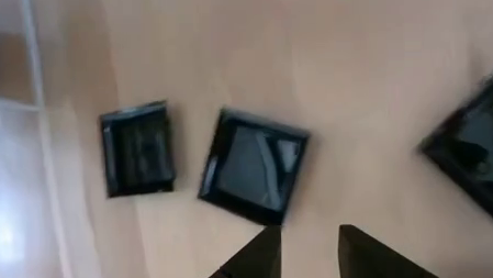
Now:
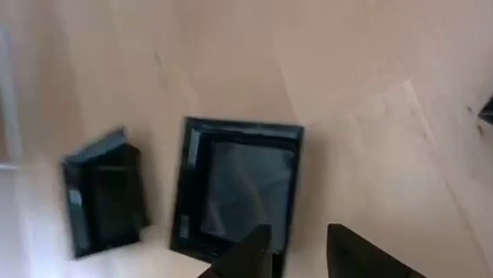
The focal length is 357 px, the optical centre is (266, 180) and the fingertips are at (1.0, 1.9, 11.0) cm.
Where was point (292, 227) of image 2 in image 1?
[292, 194]
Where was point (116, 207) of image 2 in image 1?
[149, 160]
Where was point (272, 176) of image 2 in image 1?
[284, 156]
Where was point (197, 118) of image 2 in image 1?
[229, 108]
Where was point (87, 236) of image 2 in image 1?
[120, 180]
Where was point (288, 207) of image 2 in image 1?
[293, 182]
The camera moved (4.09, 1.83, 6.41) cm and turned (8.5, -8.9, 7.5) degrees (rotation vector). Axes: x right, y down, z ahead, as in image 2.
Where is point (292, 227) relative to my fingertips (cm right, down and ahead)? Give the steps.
Match in image 1: (292, 194)
Lens distortion: small
Without the rotation = (292, 194) rotated by (-8.5, 8.9, -7.5) degrees = (355, 241)
Parallax in x = 355 − 292 = 63 px
Pixels from centre = 355 − 266 = 89 px
Depth = (focal length × move right − pixels from centre × move ahead) ÷ parallax = (357 × 4.09 − 89 × 6.41) ÷ 63 = (1460.13 − 570.49) ÷ 63 = 889.64 ÷ 63 = 14.1 cm
Right of the camera = (x − centre x) × depth ÷ focal length = (292 − 266) × 14.1 ÷ 357 = 1.0 cm
Down from the camera = (y − centre y) × depth ÷ focal length = (227 − 180) × 14.1 ÷ 357 = 1.9 cm
Offset = (right, down, depth) − fingertips = (1.0, 1.9, 14.1) − (1.0, 1.9, 11.0) = (0.0, 0.0, 3.1) cm
Between the fingers? no
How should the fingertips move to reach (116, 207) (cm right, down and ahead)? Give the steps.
Match in image 1: (149, 160)
Lens distortion: small
Without the rotation = (149, 160) rotated by (-8.5, 8.9, -7.5) degrees = (209, 224)
Parallax in x = 209 − 116 = 93 px
Pixels from centre = 209 − 266 = -57 px
Depth = (focal length × move right − pixels from centre × move ahead) ÷ parallax = (357 × 4.09 − (-57) × 6.41) ÷ 93 = (1460.13 − (-365.37)) ÷ 93 = 1825.5 ÷ 93 = 19.6 cm
Right of the camera = (x − centre x) × depth ÷ focal length = (116 − 266) × 19.6 ÷ 357 = -8.2 cm
Down from the camera = (y − centre y) × depth ÷ focal length = (207 − 180) × 19.6 ÷ 357 = 1.5 cm
Offset = (right, down, depth) − fingertips = (-8.2, 1.5, 19.6) − (1.0, 1.9, 11.0) = (-9.2, -0.4, 8.6) cm
Between the fingers? no
